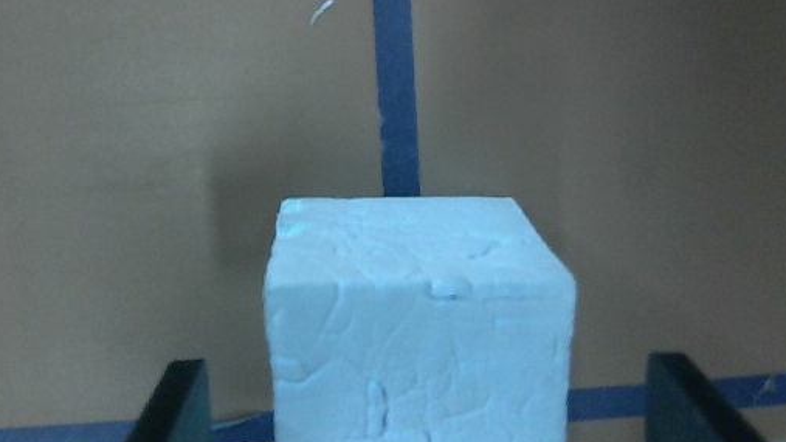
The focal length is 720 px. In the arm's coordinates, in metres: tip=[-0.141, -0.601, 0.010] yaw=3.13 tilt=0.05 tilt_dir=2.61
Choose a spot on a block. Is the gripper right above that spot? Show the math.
Block: at (419, 312)
Spot straight below the gripper: (422, 372)
Gap right in the image ≈ -0.003 m
Gap up in the image ≈ 0.029 m
Image right, in the arm's axes = (cos(yaw), sin(yaw)) = (cos(3.13), sin(3.13)) = (-1.000, 0.012)
Image up, in the arm's axes = (-sin(yaw), cos(yaw)) = (-0.012, -1.000)
Move = gap right · image right + gap up · image up = -0.003 · (-1.000, 0.012) + 0.029 · (-0.012, -1.000) = (0.003, -0.029) m
Goal = tip + move = (-0.141, -0.601) + (0.003, -0.029) = (-0.138, -0.630) m
Distance to move = √(0.003² + (-0.029)²) = 0.029 m
Lined up (within 0.02 m)? 0.029 ≥ 0.02, so no
